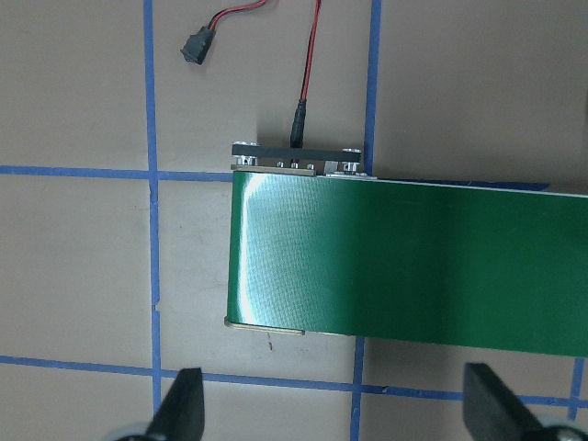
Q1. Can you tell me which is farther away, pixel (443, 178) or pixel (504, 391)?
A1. pixel (443, 178)

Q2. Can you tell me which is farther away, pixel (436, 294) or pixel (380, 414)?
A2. pixel (380, 414)

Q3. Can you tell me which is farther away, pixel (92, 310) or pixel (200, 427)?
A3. pixel (92, 310)

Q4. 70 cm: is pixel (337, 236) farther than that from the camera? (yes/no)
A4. no

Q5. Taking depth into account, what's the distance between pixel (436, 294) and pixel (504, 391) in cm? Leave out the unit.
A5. 27.9

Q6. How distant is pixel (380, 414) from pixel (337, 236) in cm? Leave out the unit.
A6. 23.8

